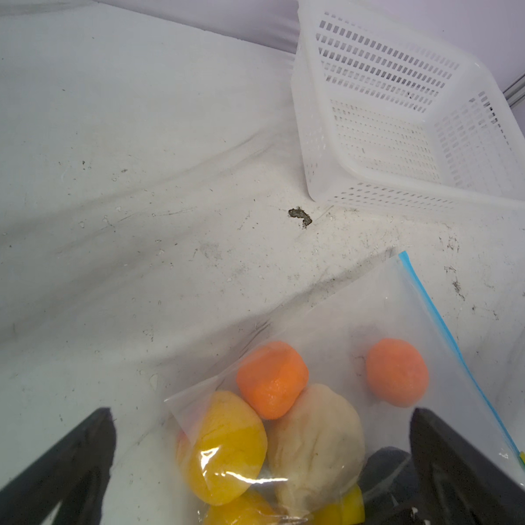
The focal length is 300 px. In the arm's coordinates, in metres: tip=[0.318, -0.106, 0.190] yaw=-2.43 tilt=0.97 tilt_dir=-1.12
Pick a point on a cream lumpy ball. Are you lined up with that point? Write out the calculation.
Cream lumpy ball: pixel (313, 445)
Going straight down, the gripper lands at: (197, 421)
Error right in the picture ≈ 0.080 m
Error up in the picture ≈ -0.015 m
Picture right, in the arm's axes = (cos(yaw), sin(yaw)) = (cos(-2.43), sin(-2.43)) = (-0.757, -0.653)
Picture up, in the arm's axes = (-sin(yaw), cos(yaw)) = (0.653, -0.757)
Move = error right × picture right + error up × picture up = 0.080 × (-0.757, -0.653) + (-0.015) × (0.653, -0.757) = (-0.070, -0.041) m
Target = tip + move = (0.318, -0.106) + (-0.070, -0.041) = (0.248, -0.147) m
Length of the move = √((-0.070)² + (-0.041)²) = 0.081 m
Lined up (within 0.02 m)? 0.081 ≥ 0.02, so no
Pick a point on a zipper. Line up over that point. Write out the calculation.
Zipper: pixel (440, 323)
Going straight down, the gripper lands at: (197, 421)
Error right in the picture ≈ 0.312 m
Error up in the picture ≈ 0.101 m
Picture right, in the arm's axes = (cos(yaw), sin(yaw)) = (cos(-2.43), sin(-2.43)) = (-0.757, -0.653)
Picture up, in the arm's axes = (-sin(yaw), cos(yaw)) = (0.653, -0.757)
Move = error right × picture right + error up × picture up = 0.312 × (-0.757, -0.653) + 0.101 × (0.653, -0.757) = (-0.170, -0.280) m
Target = tip + move = (0.318, -0.106) + (-0.170, -0.280) = (0.148, -0.386) m
Length of the move = √((-0.170)² + (-0.280)²) = 0.328 m
Lined up to begin with (within 0.02 m)? 0.328 ≥ 0.02, so no
